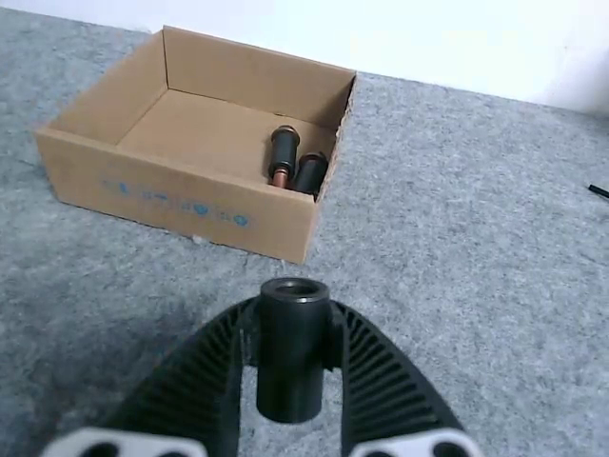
Question: Please determine how far apart the spot at (549,29) and the box @ (182,202) are.
Answer: ~36.6 cm.

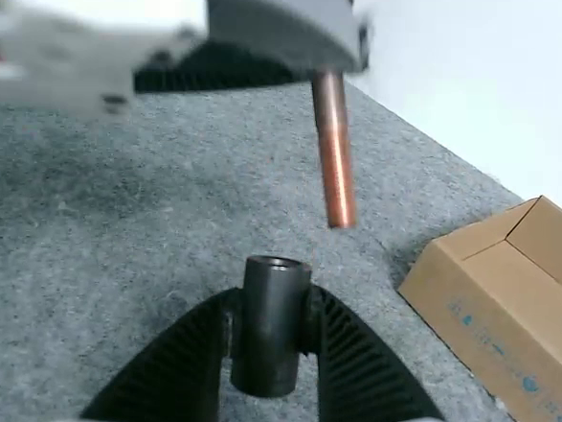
Question: Please determine how far apart the spot at (550,131) and the black sleeve @ (269,356) are.
Answer: ~40.8 cm.

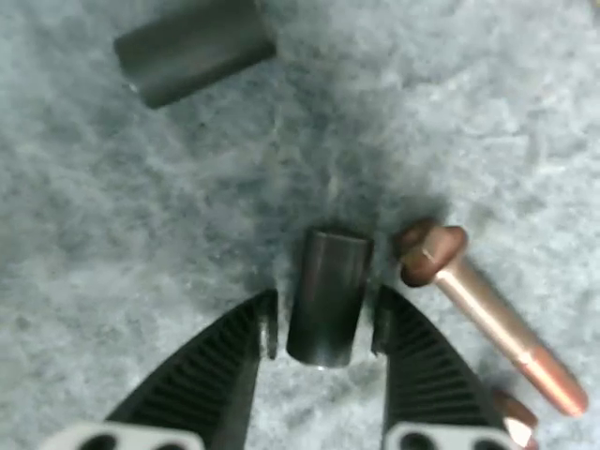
Question: Please determine how far apart the coppery round-headed bolt @ (482,318) and the spot at (185,205) are.
Answer: ~9.8 cm.

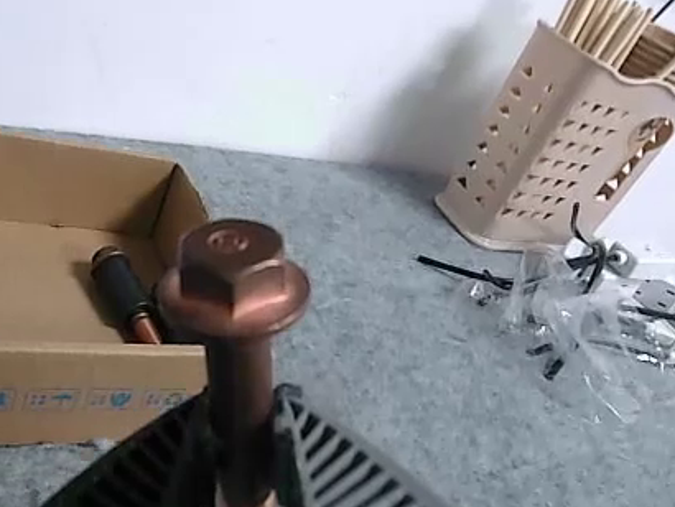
Question: Please determine how far apart the bolt @ (234,283) and the spot at (522,326) are.
Answer: ~39.1 cm.

